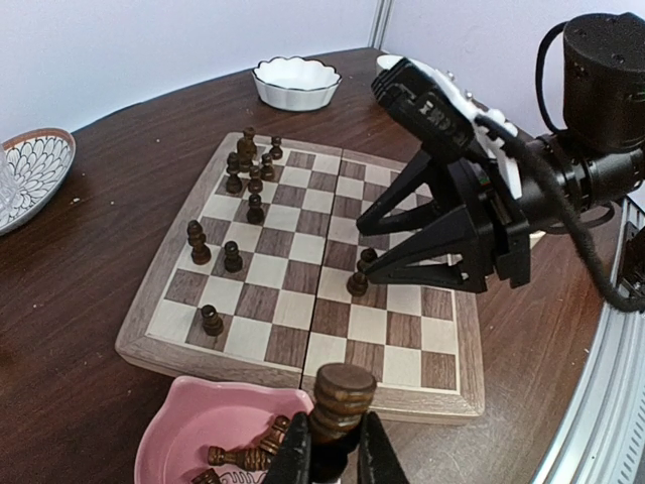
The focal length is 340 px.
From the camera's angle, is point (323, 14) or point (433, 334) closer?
point (433, 334)

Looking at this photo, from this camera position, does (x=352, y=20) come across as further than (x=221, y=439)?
Yes

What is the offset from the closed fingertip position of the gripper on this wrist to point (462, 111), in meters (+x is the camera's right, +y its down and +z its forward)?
(0.057, -0.116, 0.043)

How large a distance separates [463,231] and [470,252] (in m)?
0.013

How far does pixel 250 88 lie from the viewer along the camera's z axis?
1.716 feet

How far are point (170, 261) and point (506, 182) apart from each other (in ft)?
0.842

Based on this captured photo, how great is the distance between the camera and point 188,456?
0.617ft

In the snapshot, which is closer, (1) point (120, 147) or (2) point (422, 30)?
(1) point (120, 147)

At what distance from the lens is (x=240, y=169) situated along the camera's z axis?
0.342 meters

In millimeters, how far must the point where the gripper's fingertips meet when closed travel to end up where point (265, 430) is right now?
143

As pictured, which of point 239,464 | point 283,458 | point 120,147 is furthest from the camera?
point 120,147

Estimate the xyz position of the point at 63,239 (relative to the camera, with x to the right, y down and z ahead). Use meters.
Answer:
(-0.286, -0.013, 0.285)

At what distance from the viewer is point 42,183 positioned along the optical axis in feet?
1.037

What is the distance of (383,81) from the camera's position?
143mm

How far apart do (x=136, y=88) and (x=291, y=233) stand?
42.2 centimetres

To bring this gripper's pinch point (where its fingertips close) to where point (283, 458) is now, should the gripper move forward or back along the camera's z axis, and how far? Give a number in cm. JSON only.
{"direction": "back", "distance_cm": 2.6}

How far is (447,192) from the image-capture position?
0.226 m

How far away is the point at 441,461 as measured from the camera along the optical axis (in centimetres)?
21.8

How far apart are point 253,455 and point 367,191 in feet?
0.888

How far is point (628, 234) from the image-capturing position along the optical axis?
1.467 ft

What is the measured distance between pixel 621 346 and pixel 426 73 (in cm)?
40.8

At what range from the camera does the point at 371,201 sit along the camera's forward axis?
0.345 metres

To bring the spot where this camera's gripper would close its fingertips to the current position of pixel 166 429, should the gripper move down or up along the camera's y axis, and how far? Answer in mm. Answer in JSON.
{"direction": "down", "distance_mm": 62}

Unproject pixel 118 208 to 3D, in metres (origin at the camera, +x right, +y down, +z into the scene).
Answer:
(-0.236, -0.048, 0.323)

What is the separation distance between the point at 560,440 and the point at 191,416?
1.033 feet

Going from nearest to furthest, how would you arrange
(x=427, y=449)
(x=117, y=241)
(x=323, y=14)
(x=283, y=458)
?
(x=283, y=458)
(x=427, y=449)
(x=117, y=241)
(x=323, y=14)

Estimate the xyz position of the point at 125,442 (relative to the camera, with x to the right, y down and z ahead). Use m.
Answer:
(-0.152, 0.140, 0.191)
